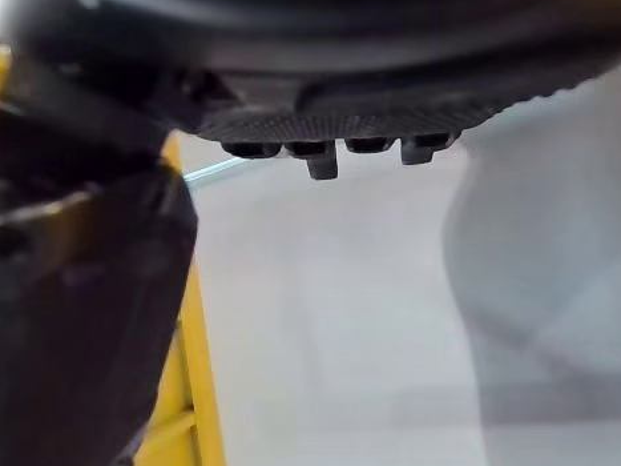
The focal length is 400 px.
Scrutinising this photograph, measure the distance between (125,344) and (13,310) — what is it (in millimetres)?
14

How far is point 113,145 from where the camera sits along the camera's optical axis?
0.05 m

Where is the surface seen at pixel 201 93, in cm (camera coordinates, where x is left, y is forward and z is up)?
(1.3, 4.8, 1.7)

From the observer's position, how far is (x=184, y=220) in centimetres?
5.6

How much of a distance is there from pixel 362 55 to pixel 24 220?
0.127 ft

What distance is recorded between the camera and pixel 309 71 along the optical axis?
0.151ft

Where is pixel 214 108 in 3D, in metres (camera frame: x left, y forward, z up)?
(0.012, 0.050, 0.016)

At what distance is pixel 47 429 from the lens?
0.04 m

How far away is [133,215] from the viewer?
48mm

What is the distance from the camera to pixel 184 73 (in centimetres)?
4.6

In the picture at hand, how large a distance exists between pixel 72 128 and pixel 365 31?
34 millimetres

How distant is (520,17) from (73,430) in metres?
0.07

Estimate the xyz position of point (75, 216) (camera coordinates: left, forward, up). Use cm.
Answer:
(2.5, 4.2, 0.2)

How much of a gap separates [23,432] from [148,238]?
0.02 metres

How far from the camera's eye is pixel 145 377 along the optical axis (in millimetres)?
56

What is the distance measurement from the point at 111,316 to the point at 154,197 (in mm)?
15

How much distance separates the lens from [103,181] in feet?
0.14

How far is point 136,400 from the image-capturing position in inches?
2.20
